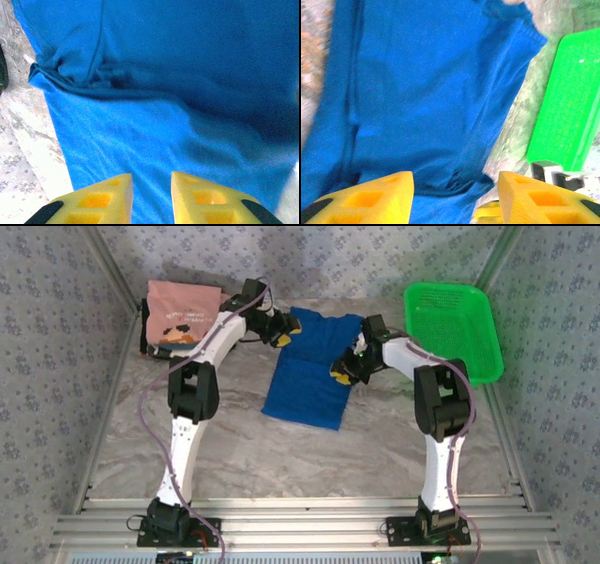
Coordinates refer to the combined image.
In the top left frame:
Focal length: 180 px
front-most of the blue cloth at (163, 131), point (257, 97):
point (257, 97)
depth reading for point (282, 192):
0.094 m
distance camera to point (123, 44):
0.112 m
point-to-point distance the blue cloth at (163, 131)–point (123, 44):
0.058 m
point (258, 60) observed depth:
0.076 m
